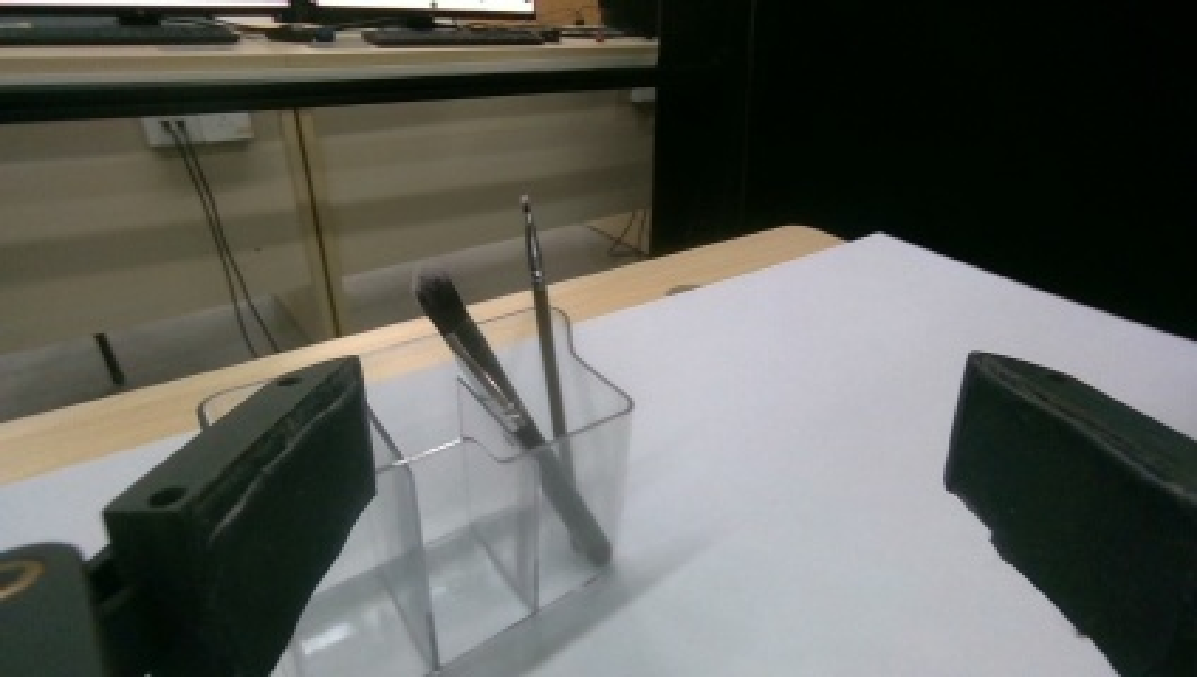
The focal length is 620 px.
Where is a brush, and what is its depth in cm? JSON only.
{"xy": [433, 289], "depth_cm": 21.0}
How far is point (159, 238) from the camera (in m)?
1.16
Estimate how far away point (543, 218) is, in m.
1.75
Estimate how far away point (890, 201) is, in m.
1.18
